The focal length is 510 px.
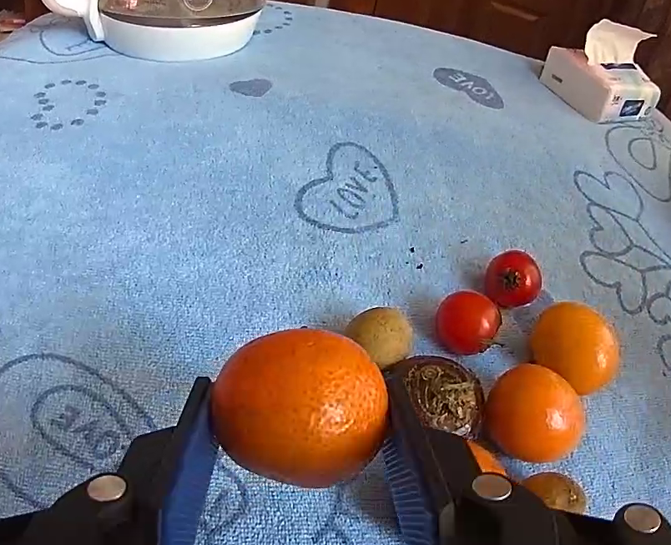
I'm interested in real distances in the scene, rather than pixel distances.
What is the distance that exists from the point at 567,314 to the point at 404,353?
79 mm

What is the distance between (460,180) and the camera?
322mm

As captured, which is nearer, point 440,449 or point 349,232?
point 440,449

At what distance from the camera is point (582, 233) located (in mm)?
314

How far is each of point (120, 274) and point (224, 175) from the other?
3.54 inches

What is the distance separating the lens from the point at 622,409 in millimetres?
216

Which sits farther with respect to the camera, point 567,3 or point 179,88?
point 567,3

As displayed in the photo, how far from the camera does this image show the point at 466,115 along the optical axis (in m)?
0.396

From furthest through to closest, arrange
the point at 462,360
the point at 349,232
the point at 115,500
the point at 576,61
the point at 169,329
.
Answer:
the point at 576,61 → the point at 349,232 → the point at 462,360 → the point at 169,329 → the point at 115,500

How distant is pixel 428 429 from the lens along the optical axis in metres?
0.094

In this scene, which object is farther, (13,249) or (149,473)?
(13,249)

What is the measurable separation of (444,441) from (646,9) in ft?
4.289

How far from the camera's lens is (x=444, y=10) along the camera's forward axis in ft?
4.234

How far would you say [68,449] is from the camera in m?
0.148

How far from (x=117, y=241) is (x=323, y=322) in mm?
101

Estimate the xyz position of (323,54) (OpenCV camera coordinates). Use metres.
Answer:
(-0.009, -0.192, 0.424)

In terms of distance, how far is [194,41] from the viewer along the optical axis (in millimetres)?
363

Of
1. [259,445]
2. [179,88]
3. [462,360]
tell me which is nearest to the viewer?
[259,445]

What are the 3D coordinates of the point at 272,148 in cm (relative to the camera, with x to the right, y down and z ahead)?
(-3.7, -7.5, 30.1)

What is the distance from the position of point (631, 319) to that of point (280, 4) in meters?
0.462

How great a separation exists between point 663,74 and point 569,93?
2.302ft

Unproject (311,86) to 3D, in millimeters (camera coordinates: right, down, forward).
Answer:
(-17, -141, 371)

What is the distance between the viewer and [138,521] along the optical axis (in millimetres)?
67
